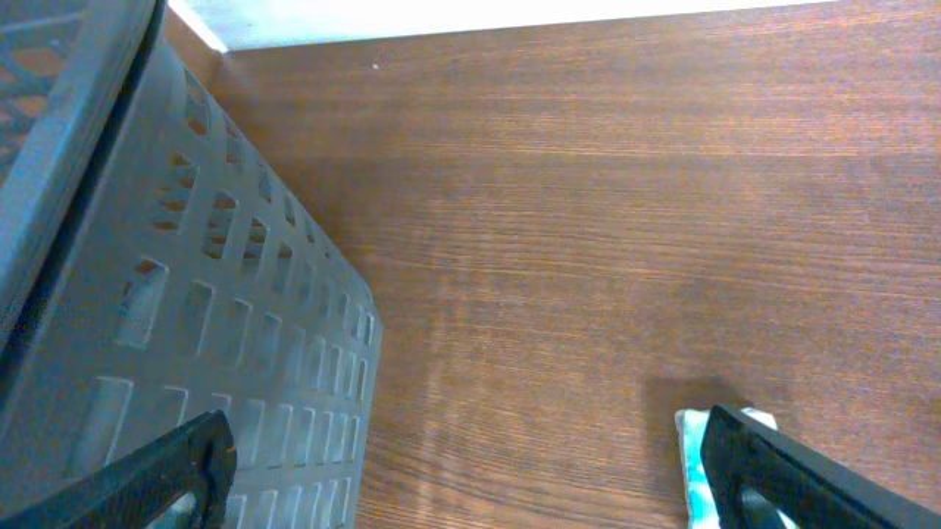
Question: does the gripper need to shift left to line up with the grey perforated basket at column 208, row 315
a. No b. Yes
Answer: b. Yes

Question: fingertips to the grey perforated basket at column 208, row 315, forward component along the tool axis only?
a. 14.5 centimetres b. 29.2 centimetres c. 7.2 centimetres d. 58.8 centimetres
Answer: c. 7.2 centimetres

